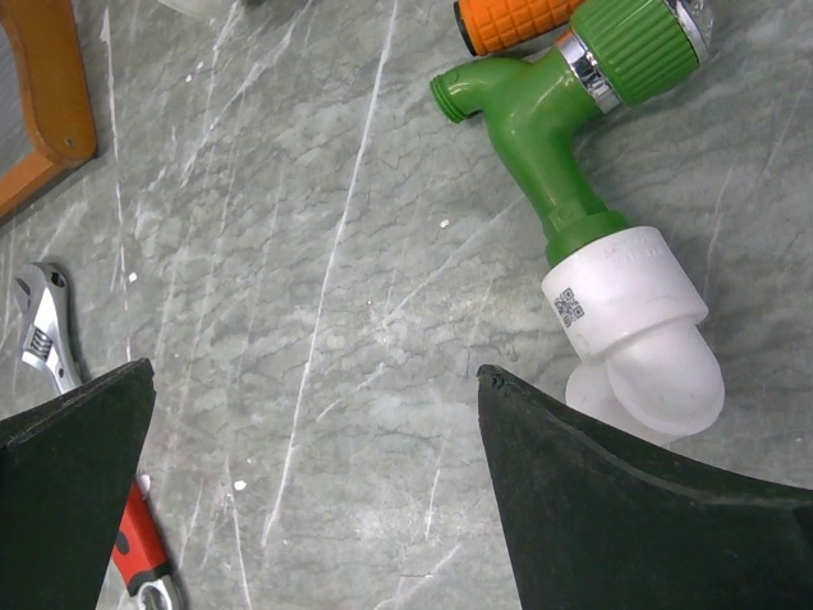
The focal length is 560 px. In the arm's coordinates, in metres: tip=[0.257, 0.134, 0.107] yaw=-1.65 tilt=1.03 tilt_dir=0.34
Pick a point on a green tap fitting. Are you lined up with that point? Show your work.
Green tap fitting: at (632, 47)
Spot straight below the gripper: (453, 355)
Gap right in the image ≈ 0.072 m
Gap up in the image ≈ 0.095 m
Image right, in the arm's axes = (cos(yaw), sin(yaw)) = (cos(-1.65), sin(-1.65)) = (-0.079, -0.997)
Image up, in the arm's axes = (-sin(yaw), cos(yaw)) = (0.997, -0.079)
Move = gap right × image right + gap up × image up = 0.072 × (-0.079, -0.997) + 0.095 × (0.997, -0.079) = (0.089, -0.079) m
Goal = tip + move = (0.257, 0.134) + (0.089, -0.079) = (0.346, 0.055) m
Length of the move = √(0.089² + (-0.079)²) = 0.119 m
Lined up (within 0.02 m)? 0.119 ≥ 0.02, so no
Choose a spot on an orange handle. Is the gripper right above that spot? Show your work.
Orange handle: at (139, 555)
Spot straight below the gripper: (453, 355)
Gap right in the image ≈ -0.185 m
Gap up in the image ≈ -0.122 m
Image right, in the arm's axes = (cos(yaw), sin(yaw)) = (cos(-1.65), sin(-1.65)) = (-0.079, -0.997)
Image up, in the arm's axes = (-sin(yaw), cos(yaw)) = (0.997, -0.079)
Move = gap right × image right + gap up × image up = -0.185 × (-0.079, -0.997) + (-0.122) × (0.997, -0.079) = (-0.107, 0.194) m
Goal = tip + move = (0.257, 0.134) + (-0.107, 0.194) = (0.150, 0.328) m
Length of the move = √((-0.107)² + 0.194²) = 0.222 m
Lined up (within 0.02 m)? 0.222 ≥ 0.02, so no
